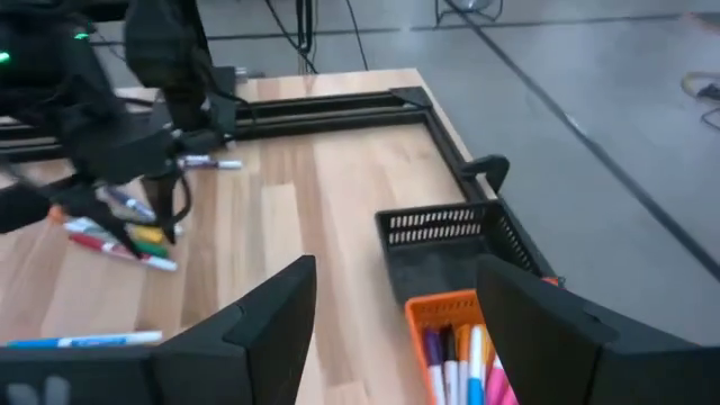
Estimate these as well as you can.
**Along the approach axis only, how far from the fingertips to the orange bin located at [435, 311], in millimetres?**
Roughly 195 millimetres.

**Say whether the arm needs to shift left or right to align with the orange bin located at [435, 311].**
Right.

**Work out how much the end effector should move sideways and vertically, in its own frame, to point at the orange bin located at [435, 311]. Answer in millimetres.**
Right by 61 millimetres / down by 162 millimetres.

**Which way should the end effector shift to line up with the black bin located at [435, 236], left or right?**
Right.

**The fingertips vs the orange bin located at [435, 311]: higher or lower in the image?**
Higher.

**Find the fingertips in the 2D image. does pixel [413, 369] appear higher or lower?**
Lower.

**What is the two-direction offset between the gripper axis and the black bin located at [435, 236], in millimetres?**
Right by 79 millimetres / down by 136 millimetres.

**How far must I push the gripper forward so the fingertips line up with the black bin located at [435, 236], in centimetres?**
Roughly 30.4 centimetres.

